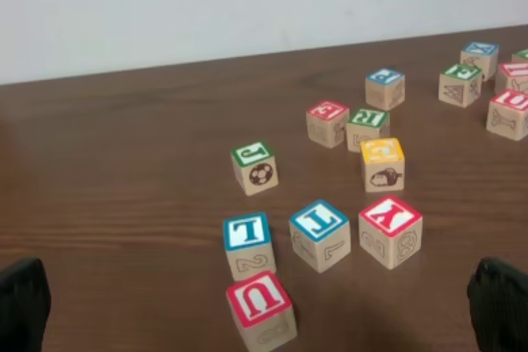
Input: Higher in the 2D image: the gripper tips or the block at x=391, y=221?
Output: The block at x=391, y=221
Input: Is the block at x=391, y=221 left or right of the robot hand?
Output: Right
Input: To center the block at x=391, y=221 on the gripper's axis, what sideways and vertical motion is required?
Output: Right by 8.8 cm, down by 10.4 cm
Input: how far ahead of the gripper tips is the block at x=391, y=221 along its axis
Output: ~15.5 cm
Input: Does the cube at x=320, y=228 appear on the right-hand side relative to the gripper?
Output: Yes
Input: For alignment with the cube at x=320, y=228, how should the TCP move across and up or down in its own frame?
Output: Right by 4.3 cm, down by 11.2 cm
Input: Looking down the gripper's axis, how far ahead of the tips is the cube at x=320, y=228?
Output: ~15.8 cm
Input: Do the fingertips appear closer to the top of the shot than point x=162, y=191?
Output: No
